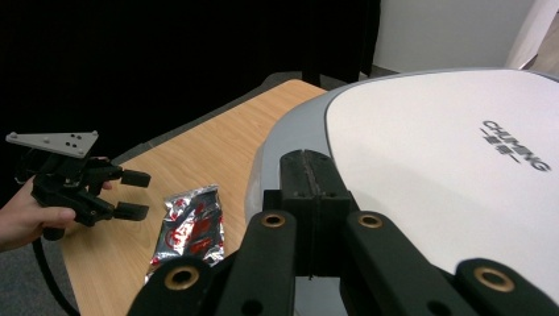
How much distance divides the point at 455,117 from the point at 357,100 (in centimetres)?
5.3

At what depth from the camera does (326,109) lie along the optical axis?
174 mm

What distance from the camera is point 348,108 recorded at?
0.559 feet

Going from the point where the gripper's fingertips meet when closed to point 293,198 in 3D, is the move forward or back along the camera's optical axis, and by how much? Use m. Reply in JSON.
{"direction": "back", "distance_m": 0.035}

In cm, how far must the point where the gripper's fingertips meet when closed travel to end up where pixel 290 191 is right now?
3.2

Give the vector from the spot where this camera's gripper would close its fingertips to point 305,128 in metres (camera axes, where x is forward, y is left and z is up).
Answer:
(0.051, -0.006, 0.023)

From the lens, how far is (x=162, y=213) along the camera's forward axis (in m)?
0.45

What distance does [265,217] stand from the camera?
72 mm

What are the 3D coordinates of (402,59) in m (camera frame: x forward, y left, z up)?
(1.857, -0.805, 0.637)

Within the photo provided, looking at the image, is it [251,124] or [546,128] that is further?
[251,124]

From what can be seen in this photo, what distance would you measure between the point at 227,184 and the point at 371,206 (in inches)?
15.37

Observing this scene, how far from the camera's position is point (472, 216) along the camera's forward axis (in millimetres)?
109

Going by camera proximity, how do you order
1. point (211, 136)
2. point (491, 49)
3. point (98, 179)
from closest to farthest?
point (98, 179) < point (211, 136) < point (491, 49)

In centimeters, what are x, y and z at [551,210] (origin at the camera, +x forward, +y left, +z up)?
(10.4, -10.0, -1.9)

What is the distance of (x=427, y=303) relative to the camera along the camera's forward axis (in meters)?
0.05

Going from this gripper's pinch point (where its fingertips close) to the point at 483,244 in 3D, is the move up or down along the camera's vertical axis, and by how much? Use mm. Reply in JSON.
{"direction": "down", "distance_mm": 22}

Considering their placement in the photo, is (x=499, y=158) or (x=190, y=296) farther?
(x=499, y=158)

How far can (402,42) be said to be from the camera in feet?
5.88

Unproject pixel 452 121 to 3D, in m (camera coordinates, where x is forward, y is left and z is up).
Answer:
(0.148, -0.090, 0.019)

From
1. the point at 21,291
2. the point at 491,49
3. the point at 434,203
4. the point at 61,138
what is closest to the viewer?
the point at 434,203

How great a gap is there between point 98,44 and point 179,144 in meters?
0.66

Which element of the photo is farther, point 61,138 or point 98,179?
point 98,179

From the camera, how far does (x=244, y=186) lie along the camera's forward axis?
478mm

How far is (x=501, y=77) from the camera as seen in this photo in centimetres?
17.6

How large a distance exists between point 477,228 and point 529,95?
10.2 cm

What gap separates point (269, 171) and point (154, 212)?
376 mm

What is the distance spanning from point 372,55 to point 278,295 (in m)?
2.14
